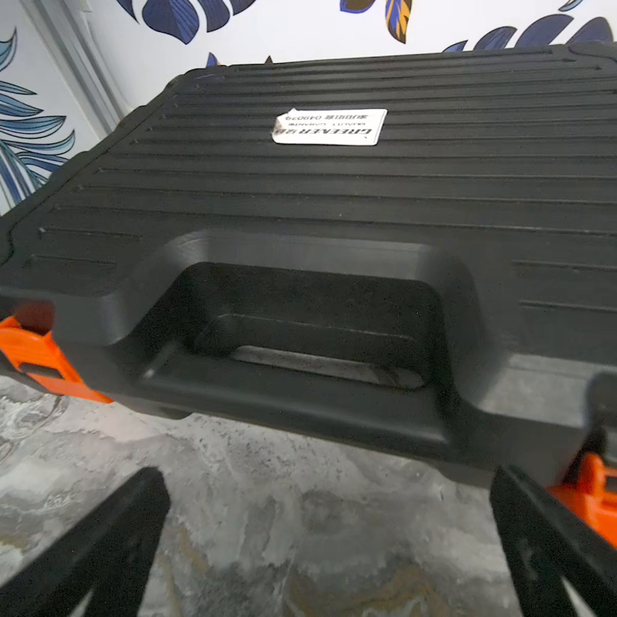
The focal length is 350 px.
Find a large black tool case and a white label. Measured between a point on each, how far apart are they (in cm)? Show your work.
Large black tool case: pixel (555, 255), depth ≈ 11.3 cm
White label: pixel (339, 127), depth ≈ 19.6 cm
Offset in the image plane ≈ 10.3 cm
Depth offset = 19.6 − 11.3 = 8.3 cm
Total distance = √(offset in the image plane² + depth offset²) = √(10.3² + 8.3²) = 13.2 cm
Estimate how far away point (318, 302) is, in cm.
14.8
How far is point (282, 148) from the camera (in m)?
0.189
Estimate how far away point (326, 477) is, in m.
0.151
